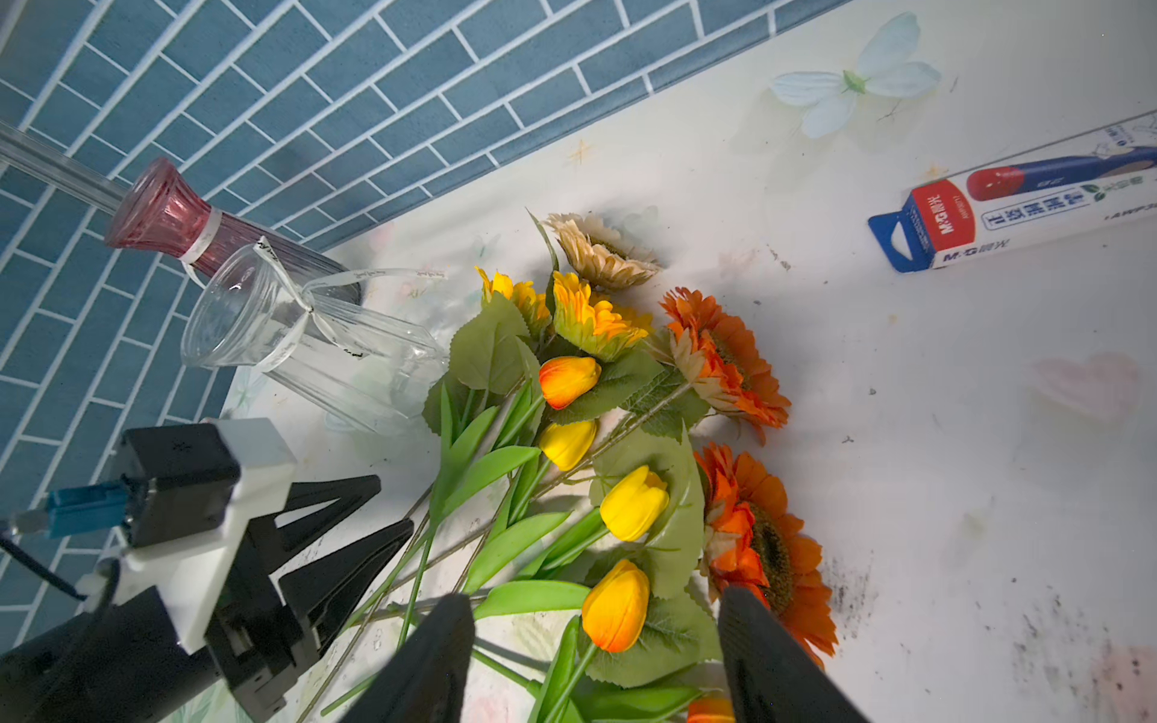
- Edge to edge, how wide is the orange tulip at x=568, y=375, in meters? No need to be exact.
- ~0.03 m
- What's the camera's distance to the orange tulip at x=568, y=375, in meters? No need to be exact.
- ~0.29 m
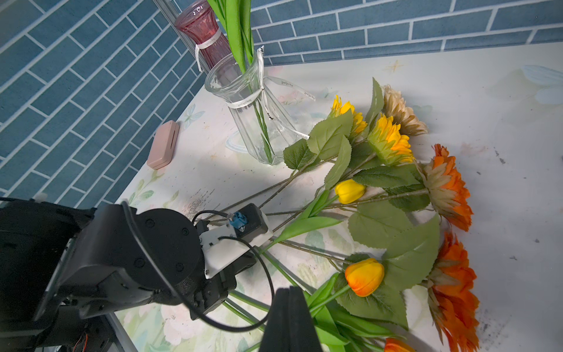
- What's the camera's distance to the orange sunflower at x=444, y=184, in meters? No need to be exact.
- ~0.23 m
